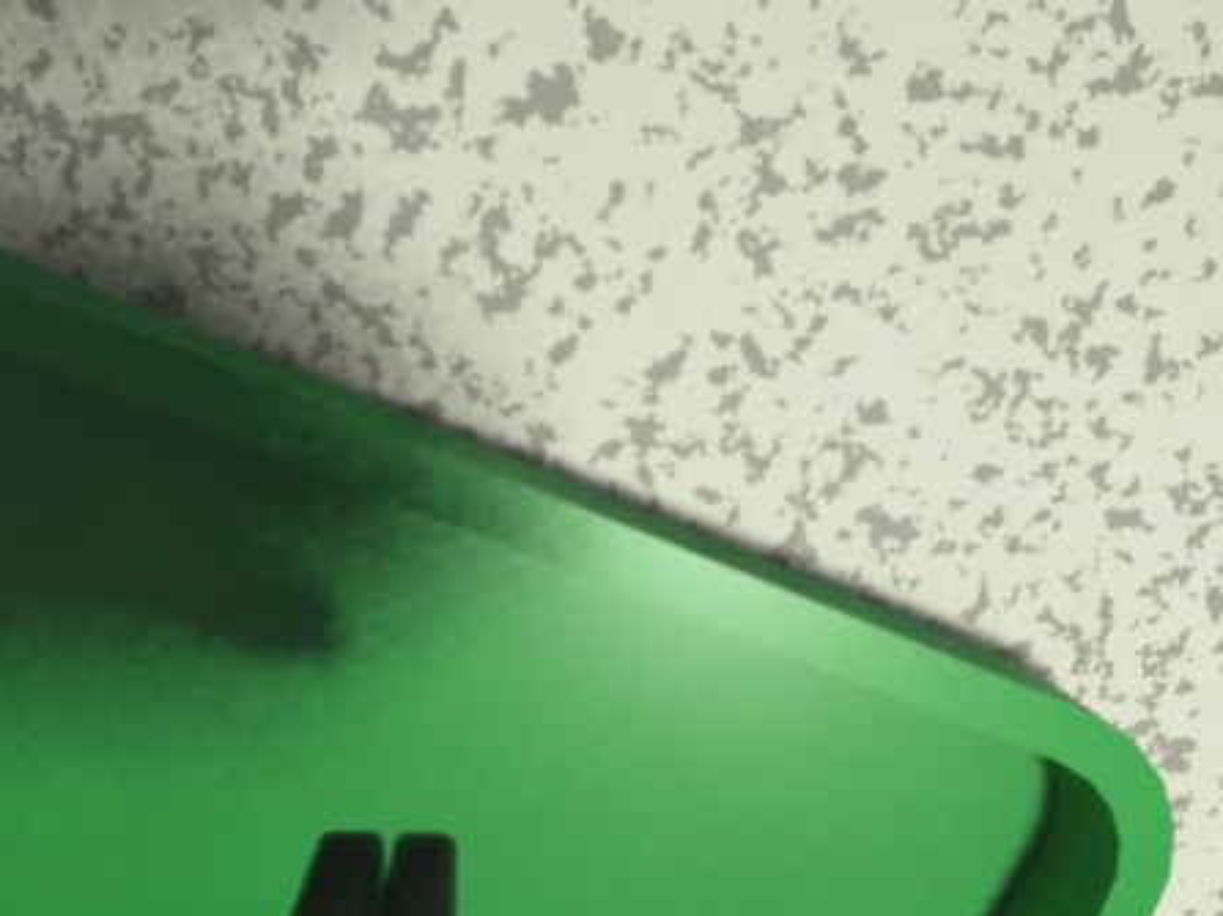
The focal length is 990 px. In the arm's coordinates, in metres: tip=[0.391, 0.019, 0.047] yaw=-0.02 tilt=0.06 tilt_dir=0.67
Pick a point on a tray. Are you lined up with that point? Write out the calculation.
Tray: pixel (344, 656)
Where the gripper would land: (409, 692)
Gap right in the picture ≈ -0.009 m
Gap up in the picture ≈ 0.005 m
Picture right, in the arm's axes = (cos(yaw), sin(yaw)) = (cos(-0.02), sin(-0.02)) = (1.000, -0.020)
Picture up, in the arm's axes = (-sin(yaw), cos(yaw)) = (0.020, 1.000)
Move = gap right × picture right + gap up × picture up = -0.009 × (1.000, -0.020) + 0.005 × (0.020, 1.000) = (-0.009, 0.005) m
New position = tip + move = (0.391, 0.019) + (-0.009, 0.005) = (0.382, 0.024) m
Distance to move = √((-0.009)² + 0.005²) = 0.010 m
Lined up (within 0.02 m)? 0.010 < 0.02, so yes
